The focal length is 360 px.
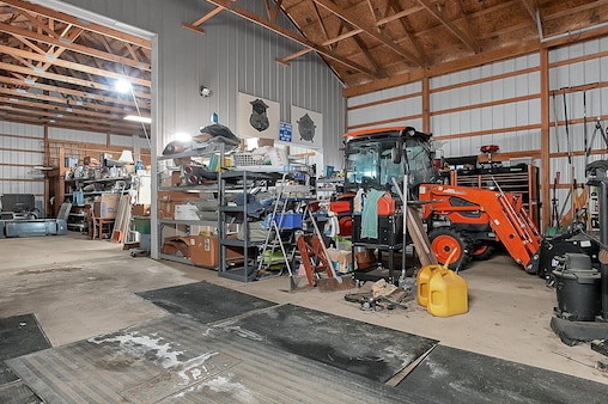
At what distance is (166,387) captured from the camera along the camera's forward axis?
2.04 metres

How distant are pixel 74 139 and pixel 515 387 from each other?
65.3 ft

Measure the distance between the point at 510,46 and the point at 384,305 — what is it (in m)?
8.03

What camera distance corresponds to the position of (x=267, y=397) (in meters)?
1.94

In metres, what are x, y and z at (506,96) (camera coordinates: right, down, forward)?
(4.98, -2.61, 8.65)

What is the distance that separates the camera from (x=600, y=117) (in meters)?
7.46

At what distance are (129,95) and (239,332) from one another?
39.2ft

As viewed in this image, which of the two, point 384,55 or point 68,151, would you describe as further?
point 68,151

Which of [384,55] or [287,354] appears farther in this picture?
[384,55]

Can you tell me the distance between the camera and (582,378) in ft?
6.99

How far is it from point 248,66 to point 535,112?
6933 mm

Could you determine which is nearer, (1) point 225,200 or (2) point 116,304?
(2) point 116,304

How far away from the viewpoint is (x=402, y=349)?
2.55 metres

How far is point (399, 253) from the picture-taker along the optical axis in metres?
7.29

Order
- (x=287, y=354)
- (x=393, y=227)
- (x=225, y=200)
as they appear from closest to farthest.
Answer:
(x=287, y=354) < (x=393, y=227) < (x=225, y=200)

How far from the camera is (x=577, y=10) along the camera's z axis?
7.51m

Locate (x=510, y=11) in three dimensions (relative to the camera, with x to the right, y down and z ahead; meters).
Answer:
(4.81, -4.45, 8.13)

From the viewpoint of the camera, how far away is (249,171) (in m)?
5.24

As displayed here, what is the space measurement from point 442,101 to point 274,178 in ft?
20.9

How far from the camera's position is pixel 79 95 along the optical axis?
11554mm

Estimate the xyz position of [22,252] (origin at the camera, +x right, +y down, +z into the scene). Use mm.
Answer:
(-5846, 1046, 7604)

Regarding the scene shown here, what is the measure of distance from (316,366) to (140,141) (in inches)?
771

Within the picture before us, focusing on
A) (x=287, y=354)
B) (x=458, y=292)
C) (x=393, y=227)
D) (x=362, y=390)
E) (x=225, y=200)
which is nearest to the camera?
(x=362, y=390)
